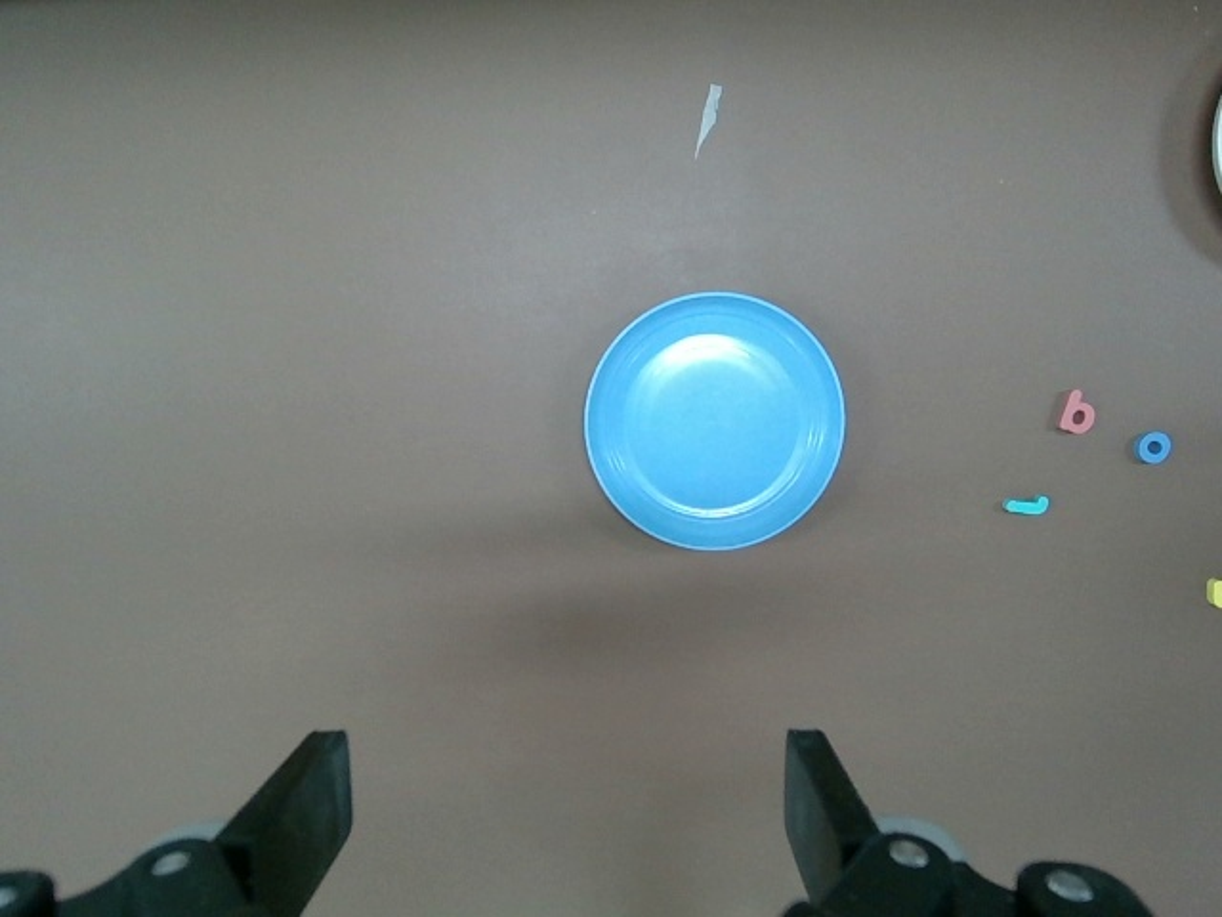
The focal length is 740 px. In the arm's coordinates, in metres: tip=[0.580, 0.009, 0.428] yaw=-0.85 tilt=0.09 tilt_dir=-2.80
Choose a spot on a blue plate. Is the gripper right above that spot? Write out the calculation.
Blue plate: pixel (715, 421)
Spot straight below the gripper: (621, 456)
Offset right in the picture ≈ 0.073 m
Offset up in the picture ≈ 0.025 m
Picture right, in the arm's axes = (cos(yaw), sin(yaw)) = (cos(-0.85), sin(-0.85)) = (0.660, -0.751)
Picture up, in the arm's axes = (-sin(yaw), cos(yaw)) = (0.751, 0.660)
Move = offset right × picture right + offset up × picture up = 0.073 × (0.660, -0.751) + 0.025 × (0.751, 0.660) = (0.067, -0.038) m
Goal = tip + move = (0.580, 0.009) + (0.067, -0.038) = (0.647, -0.029) m
Distance to move = √(0.067² + (-0.038)²) = 0.077 m
Lined up (within 0.02 m)? 0.077 ≥ 0.02, so no
